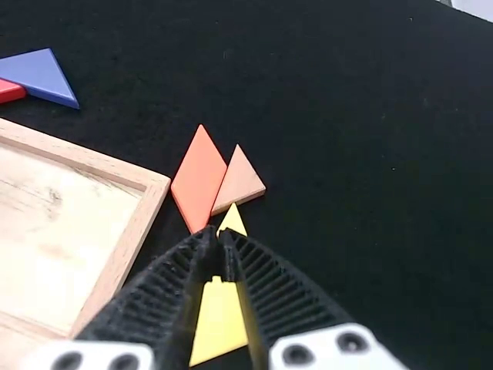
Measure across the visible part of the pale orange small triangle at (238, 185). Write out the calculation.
Physical size: about 2.3 cm
Edge pixels: (223, 179), (262, 194)
Apparent size = sqrt((262 - 223)^2 + (194 - 179)^2) = 42 px
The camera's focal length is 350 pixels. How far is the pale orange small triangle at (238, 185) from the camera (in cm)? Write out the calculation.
Depth = focal length * physical size / apparent size = 350 * 2.3 / 42 = 19.2 cm
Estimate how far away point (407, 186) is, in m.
0.221
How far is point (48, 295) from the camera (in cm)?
15.3
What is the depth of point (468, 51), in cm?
30.6
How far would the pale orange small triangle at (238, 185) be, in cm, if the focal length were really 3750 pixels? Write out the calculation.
Depth = focal length * physical size / apparent size = 3750 * 2.3 / 42 = 205.4 cm
